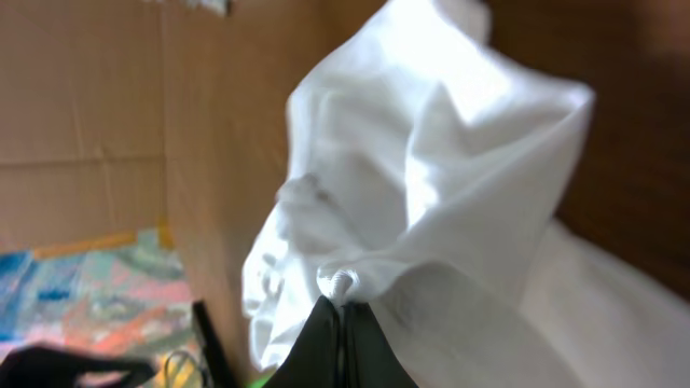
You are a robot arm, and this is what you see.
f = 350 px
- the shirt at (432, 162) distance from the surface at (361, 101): 6.8 centimetres
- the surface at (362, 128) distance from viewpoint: 19.7 centimetres
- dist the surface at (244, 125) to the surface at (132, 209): 68.5 centimetres
